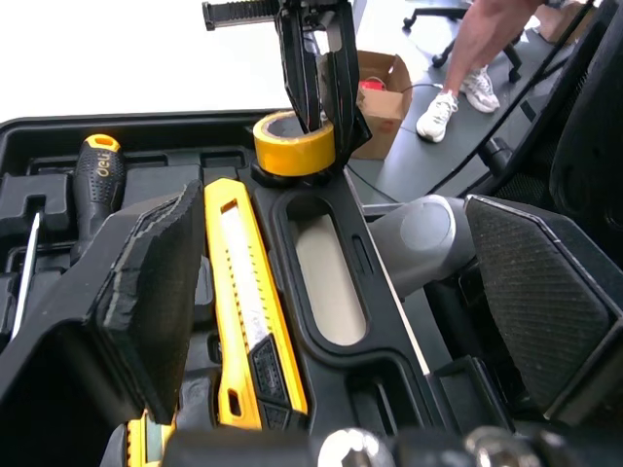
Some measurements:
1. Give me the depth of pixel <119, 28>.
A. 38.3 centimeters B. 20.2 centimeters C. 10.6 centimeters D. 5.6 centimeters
A
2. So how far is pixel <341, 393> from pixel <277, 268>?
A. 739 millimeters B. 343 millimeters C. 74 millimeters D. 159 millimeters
C
